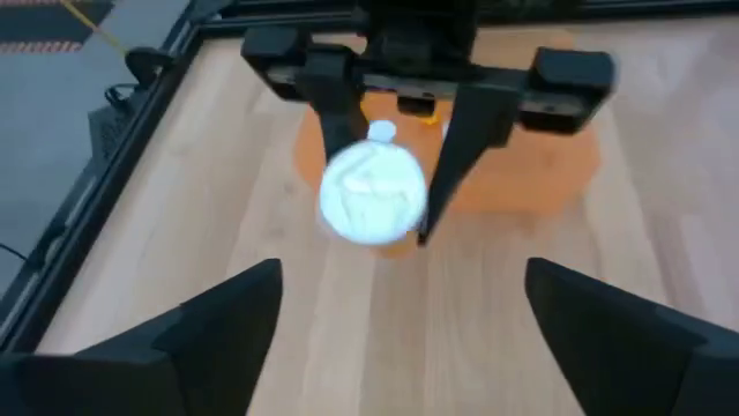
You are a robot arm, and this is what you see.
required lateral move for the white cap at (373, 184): left
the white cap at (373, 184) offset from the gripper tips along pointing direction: 2 inches
